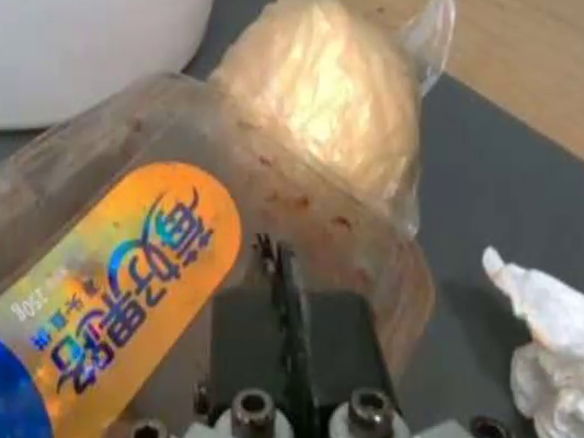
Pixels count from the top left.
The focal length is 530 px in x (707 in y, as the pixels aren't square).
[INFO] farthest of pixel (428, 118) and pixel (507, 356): pixel (428, 118)
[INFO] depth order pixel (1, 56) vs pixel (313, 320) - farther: pixel (1, 56)
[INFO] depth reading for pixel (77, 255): 5 inches
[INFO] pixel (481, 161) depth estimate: 10 inches
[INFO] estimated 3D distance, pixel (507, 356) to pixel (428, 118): 4 inches
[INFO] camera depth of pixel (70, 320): 4 inches
